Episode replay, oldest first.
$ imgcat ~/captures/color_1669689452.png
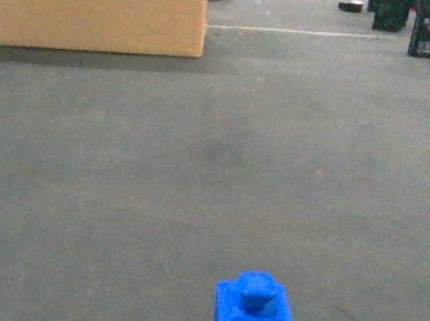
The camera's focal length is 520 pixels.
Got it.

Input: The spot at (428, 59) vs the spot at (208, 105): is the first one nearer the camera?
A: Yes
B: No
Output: B
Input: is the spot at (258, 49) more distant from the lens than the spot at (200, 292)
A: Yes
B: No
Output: A
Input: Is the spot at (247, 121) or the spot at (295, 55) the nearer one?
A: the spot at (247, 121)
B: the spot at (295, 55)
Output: A
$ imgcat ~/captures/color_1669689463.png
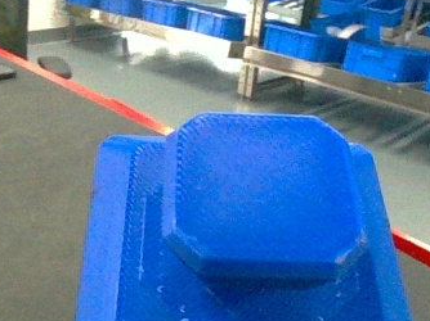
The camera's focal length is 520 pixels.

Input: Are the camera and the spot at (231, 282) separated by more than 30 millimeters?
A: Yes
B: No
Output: A
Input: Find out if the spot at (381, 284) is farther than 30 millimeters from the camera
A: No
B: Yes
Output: B
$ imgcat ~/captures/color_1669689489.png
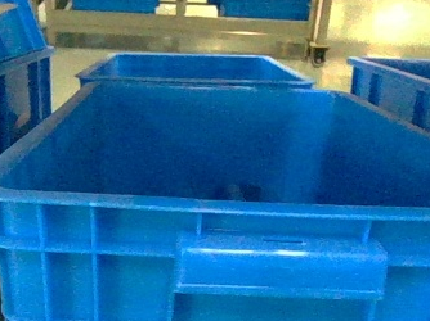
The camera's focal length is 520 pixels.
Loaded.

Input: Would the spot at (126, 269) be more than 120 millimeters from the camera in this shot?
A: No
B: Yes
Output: B
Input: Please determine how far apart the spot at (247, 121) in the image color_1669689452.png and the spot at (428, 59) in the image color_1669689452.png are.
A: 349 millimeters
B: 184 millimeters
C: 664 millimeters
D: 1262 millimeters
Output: C
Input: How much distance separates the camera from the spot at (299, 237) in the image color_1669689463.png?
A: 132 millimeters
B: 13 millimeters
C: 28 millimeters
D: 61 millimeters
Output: D
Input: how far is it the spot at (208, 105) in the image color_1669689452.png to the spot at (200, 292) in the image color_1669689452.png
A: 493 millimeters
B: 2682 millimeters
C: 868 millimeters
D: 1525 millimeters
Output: A
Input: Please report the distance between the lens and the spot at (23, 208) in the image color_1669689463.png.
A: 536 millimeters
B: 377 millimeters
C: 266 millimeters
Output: A
